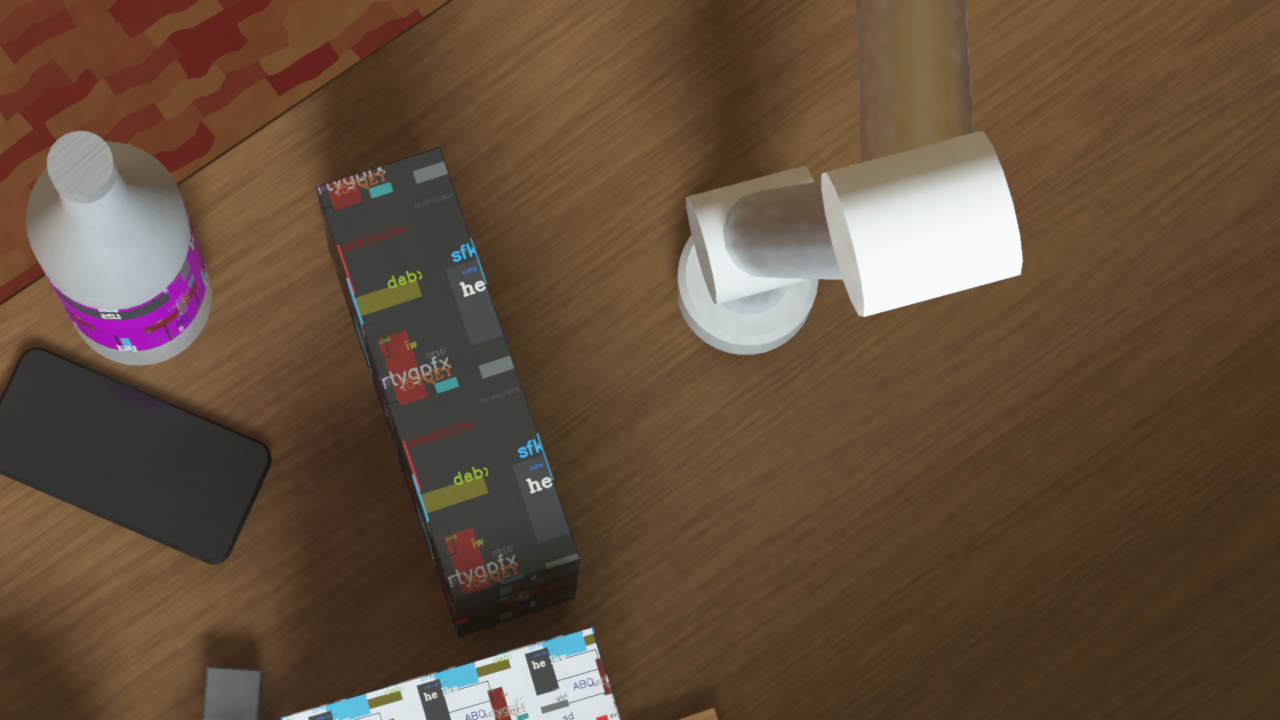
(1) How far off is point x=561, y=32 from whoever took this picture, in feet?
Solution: 7.1 ft
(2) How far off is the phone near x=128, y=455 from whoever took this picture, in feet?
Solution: 6.9 ft
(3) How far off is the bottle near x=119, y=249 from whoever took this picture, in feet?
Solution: 6.3 ft
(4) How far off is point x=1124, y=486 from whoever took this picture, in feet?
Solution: 7.0 ft
